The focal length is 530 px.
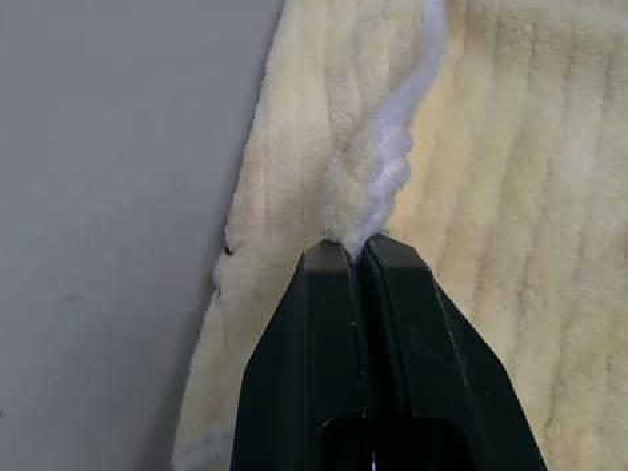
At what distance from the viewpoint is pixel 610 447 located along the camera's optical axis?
11.0 centimetres

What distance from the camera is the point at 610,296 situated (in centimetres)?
12.7

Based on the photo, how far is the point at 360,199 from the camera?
0.304ft

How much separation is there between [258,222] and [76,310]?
0.237 feet

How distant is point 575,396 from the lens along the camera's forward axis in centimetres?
11.5

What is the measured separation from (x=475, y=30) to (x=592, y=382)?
0.120 meters

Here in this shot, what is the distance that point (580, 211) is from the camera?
140 millimetres

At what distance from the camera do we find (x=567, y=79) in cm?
16.3

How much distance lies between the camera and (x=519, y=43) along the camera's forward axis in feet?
0.562

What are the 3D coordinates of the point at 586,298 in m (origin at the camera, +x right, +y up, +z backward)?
(0.065, -0.015, -0.127)

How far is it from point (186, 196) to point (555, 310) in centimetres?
12.2

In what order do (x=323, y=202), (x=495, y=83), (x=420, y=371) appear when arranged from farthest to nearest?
(x=495, y=83)
(x=323, y=202)
(x=420, y=371)

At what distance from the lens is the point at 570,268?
0.132 meters

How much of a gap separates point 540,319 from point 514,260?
0.016m

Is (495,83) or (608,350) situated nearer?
(608,350)

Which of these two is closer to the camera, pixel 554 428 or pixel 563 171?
pixel 554 428

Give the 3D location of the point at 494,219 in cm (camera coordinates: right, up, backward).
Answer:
(4.8, 0.4, -14.1)

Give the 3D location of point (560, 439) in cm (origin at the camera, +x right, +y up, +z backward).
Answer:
(5.1, -4.2, -11.1)

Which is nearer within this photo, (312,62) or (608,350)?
(608,350)

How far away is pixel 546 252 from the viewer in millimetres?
135

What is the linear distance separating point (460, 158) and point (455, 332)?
0.093 m

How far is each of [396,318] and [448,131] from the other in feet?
0.334

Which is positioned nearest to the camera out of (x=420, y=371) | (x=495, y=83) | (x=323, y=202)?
(x=420, y=371)
